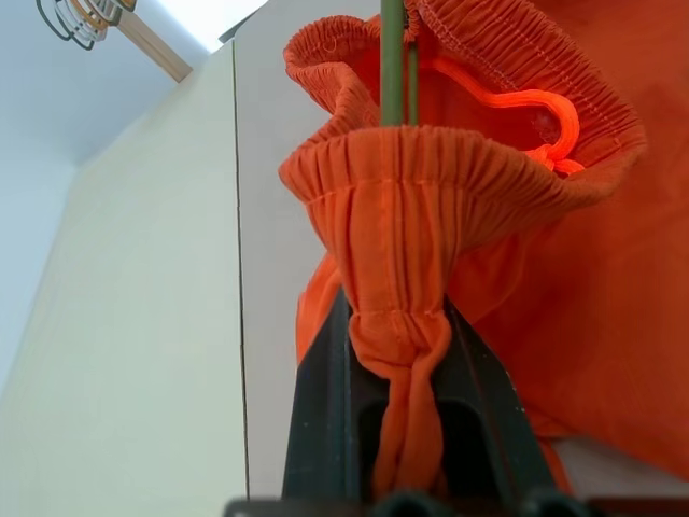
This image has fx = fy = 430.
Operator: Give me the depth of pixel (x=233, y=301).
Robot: I'd say 13.5 in.
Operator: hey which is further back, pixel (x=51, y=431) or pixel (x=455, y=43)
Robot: Probably pixel (x=51, y=431).
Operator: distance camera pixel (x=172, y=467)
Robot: About 11.8 in.
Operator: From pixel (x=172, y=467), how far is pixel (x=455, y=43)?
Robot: Around 12.4 in.
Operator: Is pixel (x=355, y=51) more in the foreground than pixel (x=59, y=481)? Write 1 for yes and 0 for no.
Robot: 1
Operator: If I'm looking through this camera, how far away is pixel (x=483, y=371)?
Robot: I'd estimate 2.5 in.
